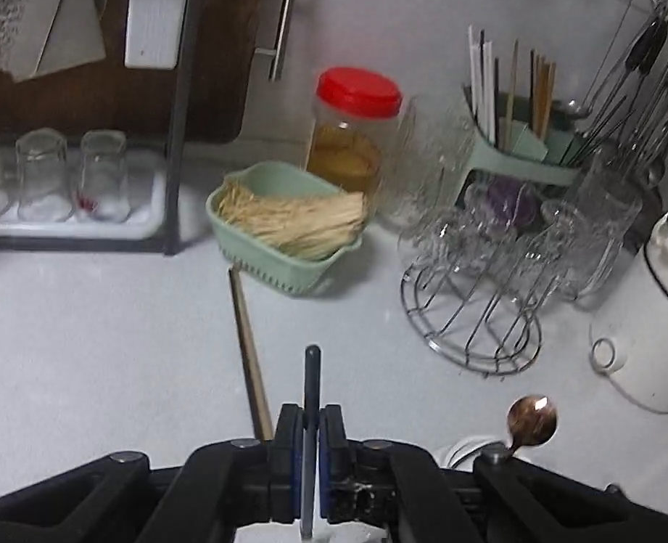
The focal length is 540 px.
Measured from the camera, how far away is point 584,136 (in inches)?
25.60

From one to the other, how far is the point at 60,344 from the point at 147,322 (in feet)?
0.27

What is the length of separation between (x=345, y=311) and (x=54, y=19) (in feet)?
1.24

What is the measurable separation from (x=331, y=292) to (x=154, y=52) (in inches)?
11.28

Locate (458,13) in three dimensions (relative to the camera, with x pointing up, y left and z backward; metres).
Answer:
(0.300, -0.145, -0.574)

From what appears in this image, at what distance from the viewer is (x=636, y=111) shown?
64.2cm

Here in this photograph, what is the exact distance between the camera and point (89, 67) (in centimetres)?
46.9

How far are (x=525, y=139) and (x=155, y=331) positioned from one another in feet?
1.54

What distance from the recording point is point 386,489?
100 millimetres

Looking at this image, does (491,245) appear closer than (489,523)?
No

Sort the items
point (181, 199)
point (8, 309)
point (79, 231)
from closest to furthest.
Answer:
point (8, 309) → point (79, 231) → point (181, 199)

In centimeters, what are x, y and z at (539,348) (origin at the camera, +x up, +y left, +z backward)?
(-8.4, -22.9, -57.2)

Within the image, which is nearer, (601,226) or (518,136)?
(601,226)

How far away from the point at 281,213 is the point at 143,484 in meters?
0.44

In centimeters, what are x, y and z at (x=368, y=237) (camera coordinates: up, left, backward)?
(4.0, -4.0, -63.7)

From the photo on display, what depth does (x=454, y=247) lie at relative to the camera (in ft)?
1.74

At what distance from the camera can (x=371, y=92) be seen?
540 mm

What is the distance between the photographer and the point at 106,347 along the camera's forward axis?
431mm

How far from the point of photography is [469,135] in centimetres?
58.9

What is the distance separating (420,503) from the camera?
0.08 meters

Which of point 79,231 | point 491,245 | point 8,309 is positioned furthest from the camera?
point 491,245

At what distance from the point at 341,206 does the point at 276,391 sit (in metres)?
0.18
